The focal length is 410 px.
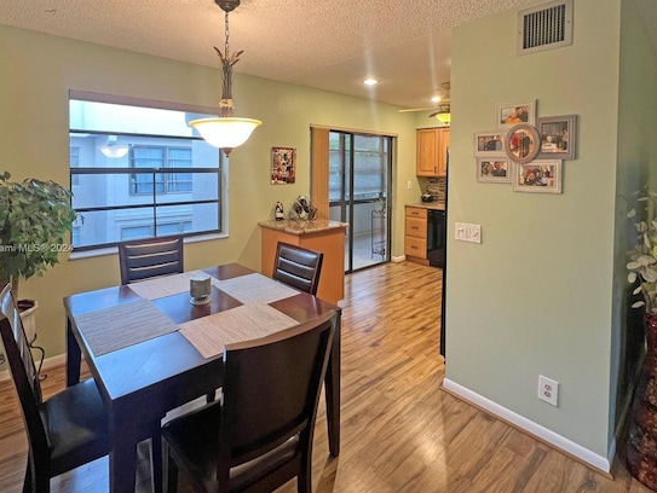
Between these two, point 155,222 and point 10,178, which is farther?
point 155,222

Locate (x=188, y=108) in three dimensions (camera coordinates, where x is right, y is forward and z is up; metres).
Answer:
(-1.24, 3.59, 1.22)

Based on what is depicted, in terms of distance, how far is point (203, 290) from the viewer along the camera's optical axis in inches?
85.1

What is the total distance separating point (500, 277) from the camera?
251 cm

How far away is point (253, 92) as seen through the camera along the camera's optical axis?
4.11 metres

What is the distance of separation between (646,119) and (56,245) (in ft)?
12.9

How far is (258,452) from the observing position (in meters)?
1.38

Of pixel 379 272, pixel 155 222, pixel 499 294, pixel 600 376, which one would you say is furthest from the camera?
pixel 379 272

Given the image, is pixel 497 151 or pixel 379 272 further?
pixel 379 272

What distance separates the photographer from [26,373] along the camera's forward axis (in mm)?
1375

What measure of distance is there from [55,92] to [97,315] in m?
1.92

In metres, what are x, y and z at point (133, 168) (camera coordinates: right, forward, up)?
(-1.69, 3.49, 0.67)

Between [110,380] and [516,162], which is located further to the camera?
[516,162]

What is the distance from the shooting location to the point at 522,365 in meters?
2.44

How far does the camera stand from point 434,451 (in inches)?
87.3

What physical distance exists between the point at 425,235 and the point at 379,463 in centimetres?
464

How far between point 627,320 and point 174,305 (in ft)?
8.16

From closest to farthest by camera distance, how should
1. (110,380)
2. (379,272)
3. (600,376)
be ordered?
(110,380) → (600,376) → (379,272)

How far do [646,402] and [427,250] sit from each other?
435 cm

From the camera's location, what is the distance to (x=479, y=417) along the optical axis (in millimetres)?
2558

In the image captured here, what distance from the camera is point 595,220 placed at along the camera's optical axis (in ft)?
6.86

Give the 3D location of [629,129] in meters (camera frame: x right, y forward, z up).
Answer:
(1.56, 2.25, 0.61)

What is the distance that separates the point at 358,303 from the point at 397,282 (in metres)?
1.05
